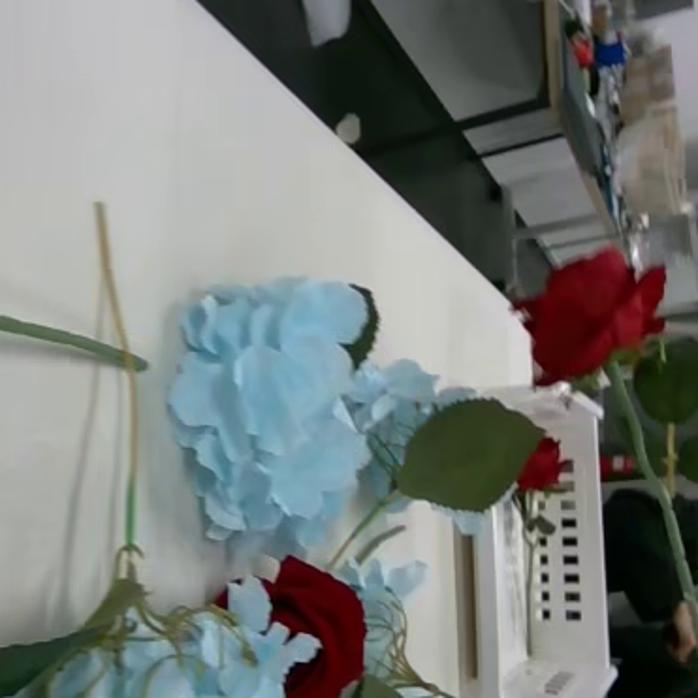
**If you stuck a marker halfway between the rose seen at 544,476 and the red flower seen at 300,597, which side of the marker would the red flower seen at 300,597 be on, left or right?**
left

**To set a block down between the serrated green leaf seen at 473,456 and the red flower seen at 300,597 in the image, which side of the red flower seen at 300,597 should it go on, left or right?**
right

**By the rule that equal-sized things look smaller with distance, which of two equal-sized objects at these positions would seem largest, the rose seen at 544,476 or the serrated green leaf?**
the serrated green leaf

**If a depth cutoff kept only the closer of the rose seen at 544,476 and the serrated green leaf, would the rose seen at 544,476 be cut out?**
yes

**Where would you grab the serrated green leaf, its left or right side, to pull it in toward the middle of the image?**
left

